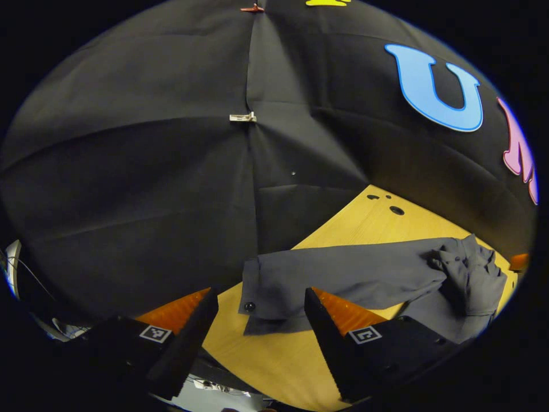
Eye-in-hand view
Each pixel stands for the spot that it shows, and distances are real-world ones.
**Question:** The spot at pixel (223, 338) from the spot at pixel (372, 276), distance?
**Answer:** roughly 26.9 cm

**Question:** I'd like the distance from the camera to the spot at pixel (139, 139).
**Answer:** Its depth is about 35.6 cm.

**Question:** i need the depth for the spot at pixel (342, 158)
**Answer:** About 62.6 cm.

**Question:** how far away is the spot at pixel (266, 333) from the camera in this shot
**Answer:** About 18.4 cm from the camera.

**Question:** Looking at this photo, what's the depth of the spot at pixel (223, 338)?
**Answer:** The spot at pixel (223, 338) sits about 17.0 cm away.

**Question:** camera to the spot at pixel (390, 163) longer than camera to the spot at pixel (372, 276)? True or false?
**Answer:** True

